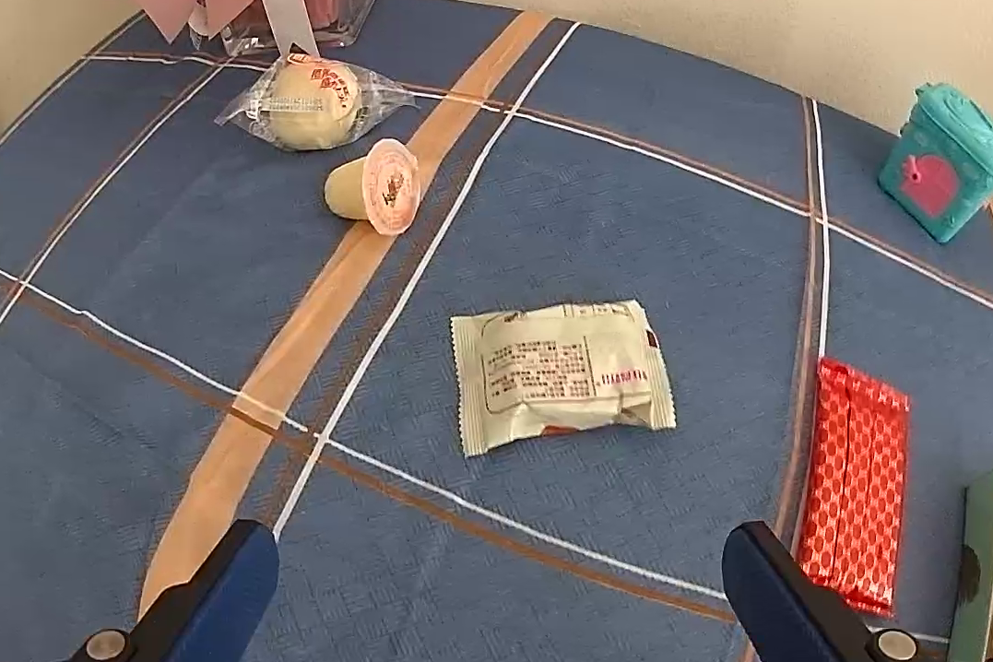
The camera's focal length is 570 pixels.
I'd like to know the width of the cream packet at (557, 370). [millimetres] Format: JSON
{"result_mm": 53}
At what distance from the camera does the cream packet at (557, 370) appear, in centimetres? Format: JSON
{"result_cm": 22.3}
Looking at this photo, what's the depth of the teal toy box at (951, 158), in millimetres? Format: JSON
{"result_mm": 260}
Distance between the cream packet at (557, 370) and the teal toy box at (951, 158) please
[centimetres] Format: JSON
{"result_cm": 30.6}
